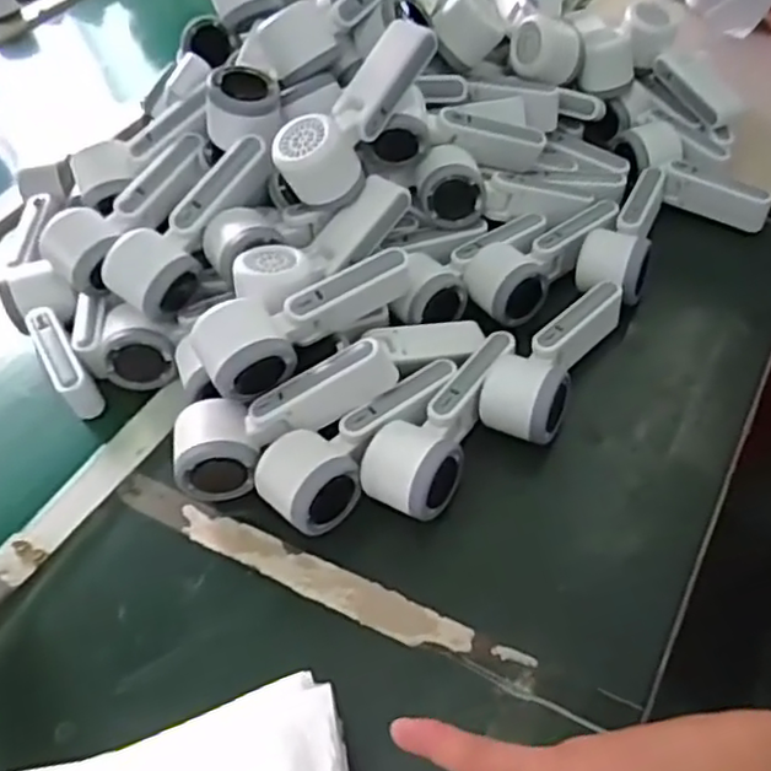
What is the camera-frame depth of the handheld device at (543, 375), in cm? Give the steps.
Edge pixels: (607, 281), (518, 439)
Actual size parallel to the image plane ≈ 14.2 cm
Size in pixels = sqrt((607 - 518)^2 + (439 - 281)^2) = 181 px
Focal length ≈ 760 px
Depth = focal length * actual size / size in pixels = 760 * 14.2 / 181 = 59.6 cm
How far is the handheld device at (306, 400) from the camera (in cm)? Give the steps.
Edge pixels: (172, 465), (397, 381)
Actual size parallel to the image plane ≈ 17.3 cm
Size in pixels = sqrt((397 - 172)^2 + (465 - 381)^2) = 240 px
Depth = focal length * actual size / size in pixels = 760 * 17.3 / 240 = 54.8 cm
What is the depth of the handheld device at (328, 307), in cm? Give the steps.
Edge pixels: (177, 361), (408, 284)
Actual size parallel to the image plane ≈ 17.9 cm
Size in pixels = sqrt((408 - 177)^2 + (361 - 284)^2) = 243 px
Depth = focal length * actual size / size in pixels = 760 * 17.9 / 243 = 56.0 cm
